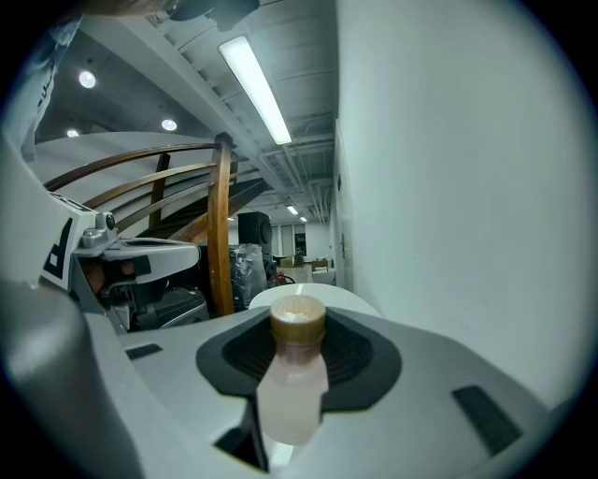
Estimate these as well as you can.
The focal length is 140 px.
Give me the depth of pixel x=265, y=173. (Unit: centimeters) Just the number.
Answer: 198.8
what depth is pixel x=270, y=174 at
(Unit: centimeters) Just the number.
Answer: 202.9
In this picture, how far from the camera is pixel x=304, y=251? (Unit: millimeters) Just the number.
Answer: 4047
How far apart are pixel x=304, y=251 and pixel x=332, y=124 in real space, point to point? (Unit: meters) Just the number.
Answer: 3.213
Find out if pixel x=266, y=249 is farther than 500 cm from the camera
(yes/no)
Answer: No
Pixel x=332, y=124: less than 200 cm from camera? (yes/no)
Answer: Yes
